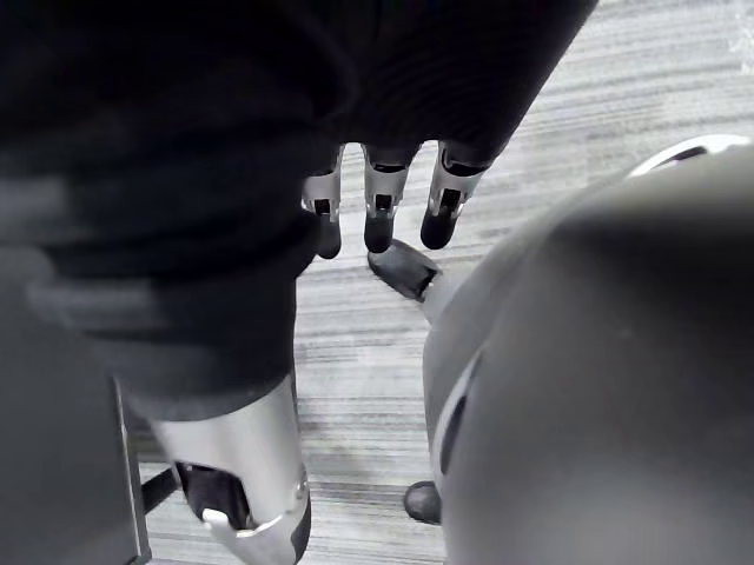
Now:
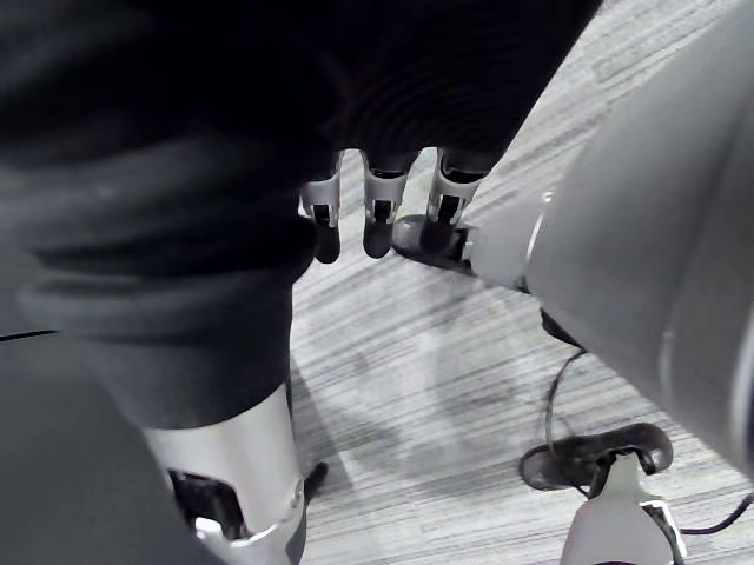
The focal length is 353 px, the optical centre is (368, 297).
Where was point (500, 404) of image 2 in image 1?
[408, 433]
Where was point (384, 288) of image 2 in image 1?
[346, 294]
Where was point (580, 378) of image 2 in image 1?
hidden
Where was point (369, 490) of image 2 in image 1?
hidden
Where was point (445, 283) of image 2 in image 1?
[401, 310]
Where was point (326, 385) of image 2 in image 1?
hidden
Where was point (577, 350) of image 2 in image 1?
hidden
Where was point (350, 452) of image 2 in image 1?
hidden
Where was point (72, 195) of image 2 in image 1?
on the gripper
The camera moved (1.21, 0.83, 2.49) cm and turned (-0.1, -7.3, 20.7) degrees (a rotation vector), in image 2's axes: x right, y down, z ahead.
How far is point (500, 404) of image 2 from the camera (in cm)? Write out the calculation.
In image 1: (408, 433)
Lens distortion: small
Corrected for the turn = (408, 433) rotated by (0.1, 7.3, -20.7) degrees = (501, 405)
Parallax in x = 501 - 500 = 1 px, too small to triangulate
Depth ~ 53.3 cm
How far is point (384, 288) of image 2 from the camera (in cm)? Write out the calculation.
In image 1: (346, 294)
Lens distortion: small
Corrected for the turn = (346, 294) rotated by (0.1, 7.3, -20.7) degrees = (390, 293)
Parallax in x = 390 - 384 = 6 px, too small to triangulate
Depth ~ 56.5 cm
